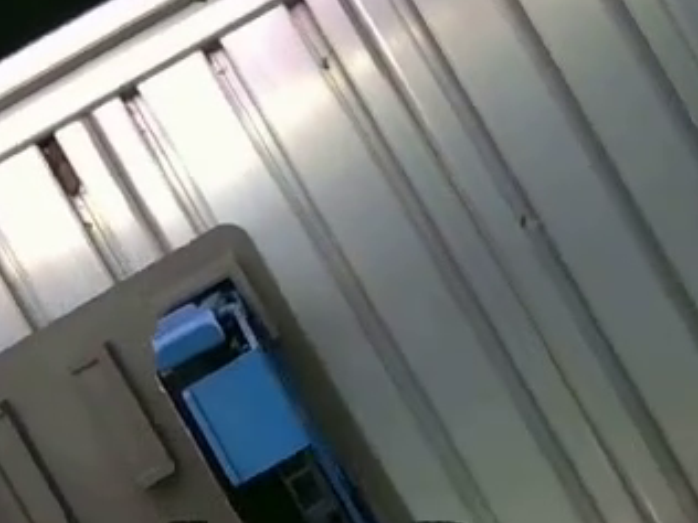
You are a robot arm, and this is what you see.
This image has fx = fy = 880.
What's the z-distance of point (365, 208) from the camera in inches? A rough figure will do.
15

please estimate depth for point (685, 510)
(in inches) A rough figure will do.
15

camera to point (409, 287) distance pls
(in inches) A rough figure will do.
15

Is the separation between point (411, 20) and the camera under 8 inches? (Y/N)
N.

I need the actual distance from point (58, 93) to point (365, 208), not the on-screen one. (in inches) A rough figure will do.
5

